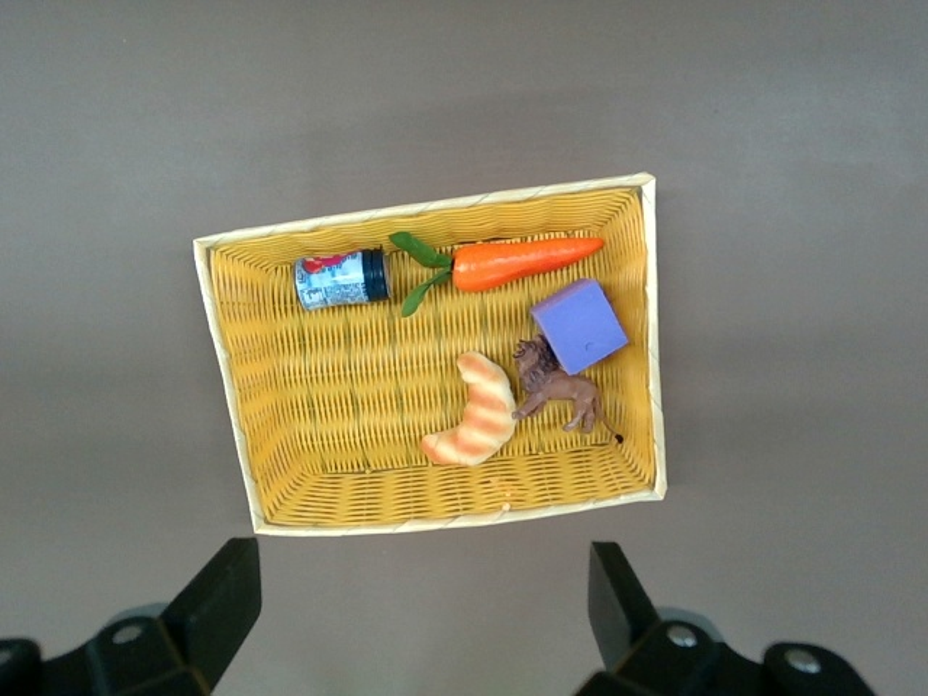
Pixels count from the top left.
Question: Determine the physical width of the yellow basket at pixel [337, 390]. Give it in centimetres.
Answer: Around 38.0 cm

